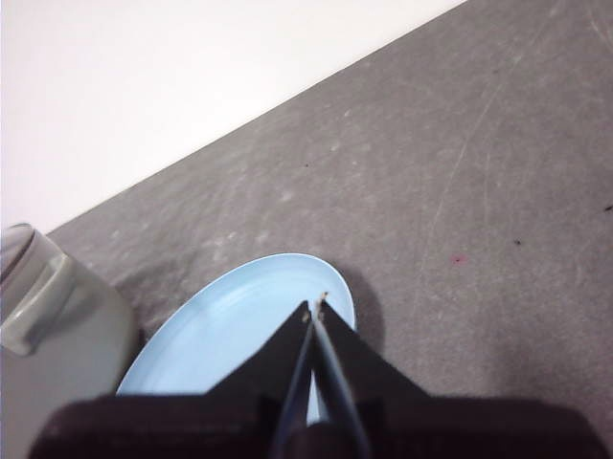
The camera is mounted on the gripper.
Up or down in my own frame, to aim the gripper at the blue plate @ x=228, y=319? Down.
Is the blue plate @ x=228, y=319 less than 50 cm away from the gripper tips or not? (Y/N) Y.
